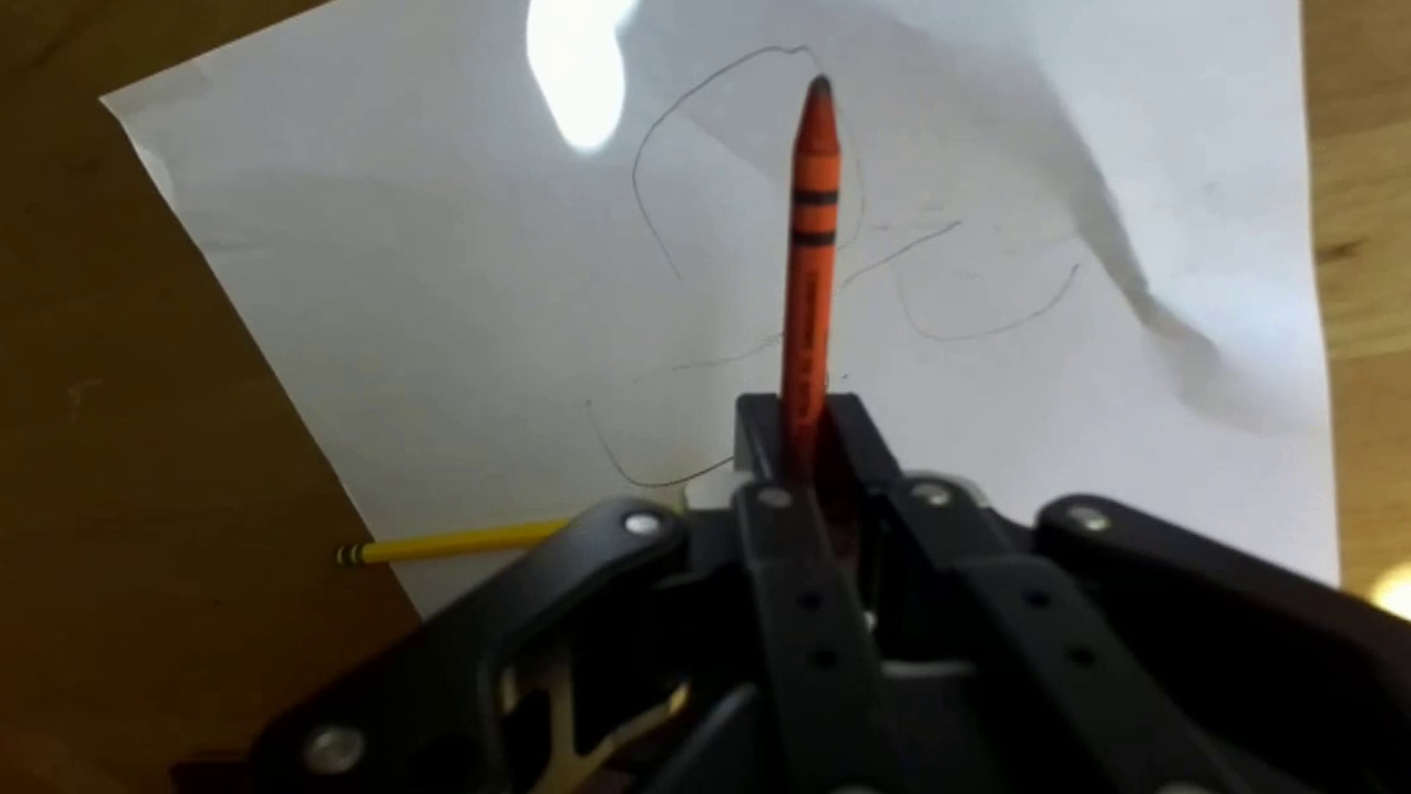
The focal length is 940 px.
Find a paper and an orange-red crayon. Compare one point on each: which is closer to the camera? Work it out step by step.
Paper: pixel (388, 258), depth ≈ 26.7 cm
Orange-red crayon: pixel (812, 282), depth ≈ 14.9 cm
Depths: 14.9 < 26.7
Closer to the camera: orange-red crayon
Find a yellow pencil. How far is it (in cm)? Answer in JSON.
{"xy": [464, 540], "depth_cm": 31.3}
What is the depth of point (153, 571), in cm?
38.5
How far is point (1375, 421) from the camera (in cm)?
20.8
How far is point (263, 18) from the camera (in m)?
0.241
